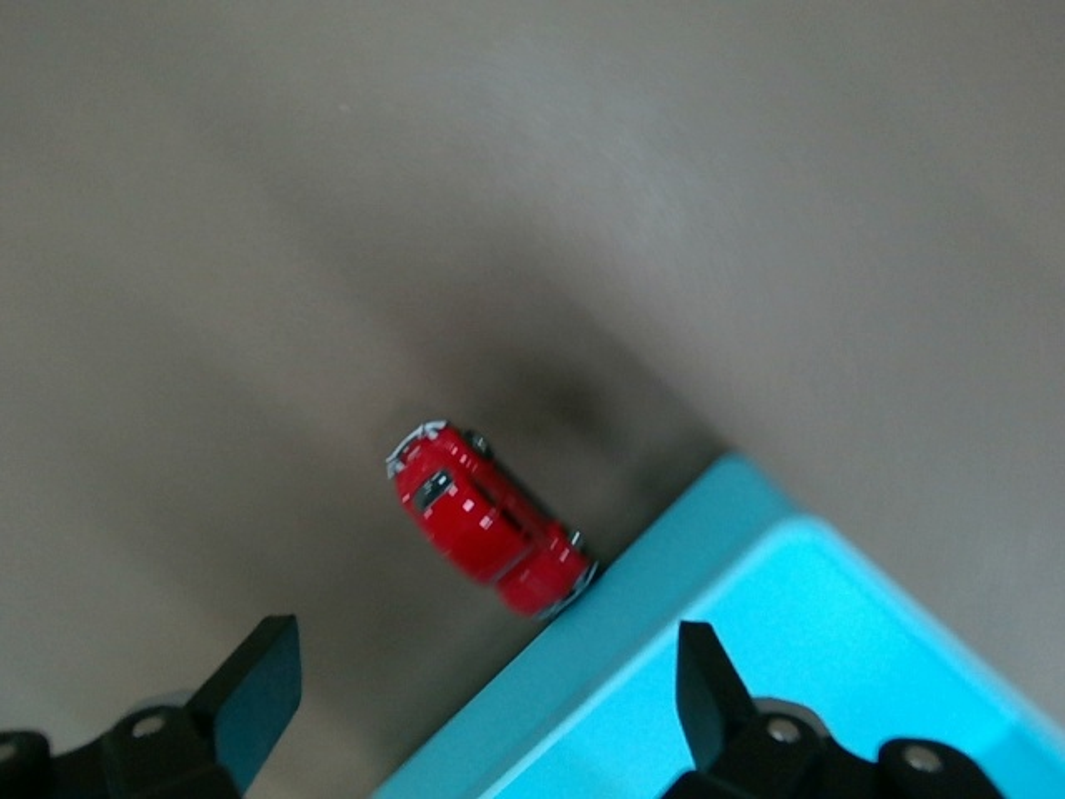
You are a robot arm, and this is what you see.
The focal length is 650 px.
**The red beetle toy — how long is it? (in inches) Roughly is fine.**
5 inches

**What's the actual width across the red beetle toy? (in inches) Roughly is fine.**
2 inches

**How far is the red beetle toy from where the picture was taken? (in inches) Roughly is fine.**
11 inches

